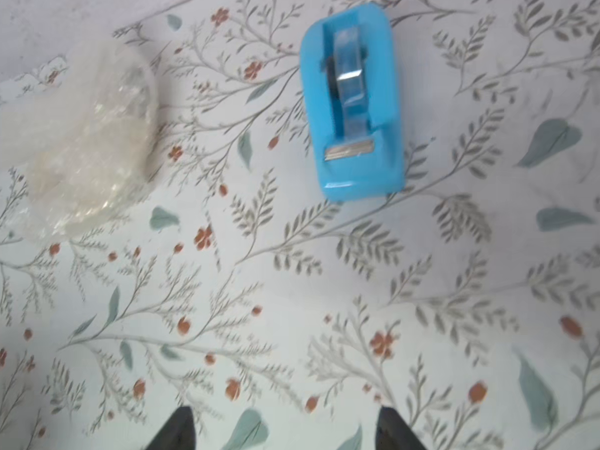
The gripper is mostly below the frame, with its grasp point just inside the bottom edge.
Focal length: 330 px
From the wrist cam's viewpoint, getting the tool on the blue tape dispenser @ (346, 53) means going up.
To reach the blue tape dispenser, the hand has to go right.
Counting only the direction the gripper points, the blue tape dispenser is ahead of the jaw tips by 14.2 cm.
